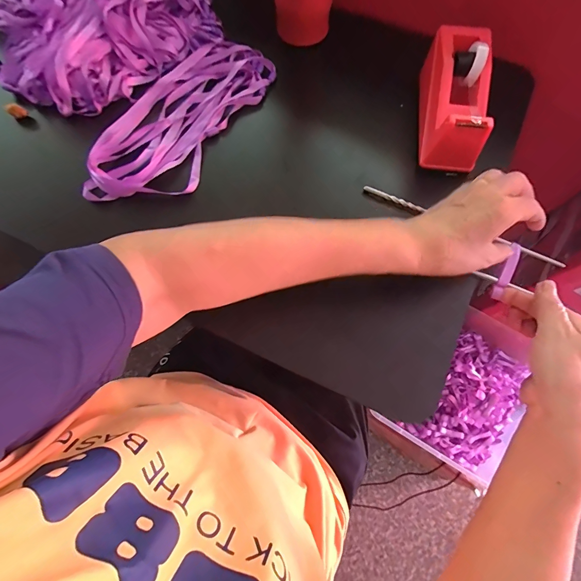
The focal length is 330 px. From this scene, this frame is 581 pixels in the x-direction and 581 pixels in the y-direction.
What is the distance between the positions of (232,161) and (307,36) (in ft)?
0.700

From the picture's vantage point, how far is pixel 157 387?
1.376 feet

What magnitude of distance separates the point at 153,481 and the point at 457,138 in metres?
0.414

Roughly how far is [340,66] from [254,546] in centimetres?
62.9

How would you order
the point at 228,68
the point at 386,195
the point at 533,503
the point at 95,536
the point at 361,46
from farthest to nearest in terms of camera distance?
the point at 361,46
the point at 228,68
the point at 386,195
the point at 533,503
the point at 95,536

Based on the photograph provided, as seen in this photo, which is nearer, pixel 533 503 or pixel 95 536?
pixel 95 536

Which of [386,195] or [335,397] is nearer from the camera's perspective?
[386,195]

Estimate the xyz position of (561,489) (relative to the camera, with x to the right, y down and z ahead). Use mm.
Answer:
(203, 150, 251)

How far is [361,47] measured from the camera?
0.512m

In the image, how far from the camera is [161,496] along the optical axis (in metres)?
0.234

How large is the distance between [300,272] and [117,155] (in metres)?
0.288

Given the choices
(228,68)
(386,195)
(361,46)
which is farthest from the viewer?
(361,46)

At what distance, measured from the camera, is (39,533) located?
0.561 ft

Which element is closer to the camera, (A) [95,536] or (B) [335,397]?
(A) [95,536]

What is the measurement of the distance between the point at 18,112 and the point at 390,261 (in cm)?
48.8

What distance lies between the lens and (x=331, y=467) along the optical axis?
0.480 m

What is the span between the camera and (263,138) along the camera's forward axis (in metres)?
0.438

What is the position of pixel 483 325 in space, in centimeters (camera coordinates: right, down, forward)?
(44.2, 8.0, 76.6)

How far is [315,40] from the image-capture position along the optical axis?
1.552ft

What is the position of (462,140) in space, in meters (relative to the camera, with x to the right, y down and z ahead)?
(0.179, -0.156, 0.348)

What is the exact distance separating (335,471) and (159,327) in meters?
0.347

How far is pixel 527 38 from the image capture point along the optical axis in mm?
602

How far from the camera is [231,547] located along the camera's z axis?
232 mm
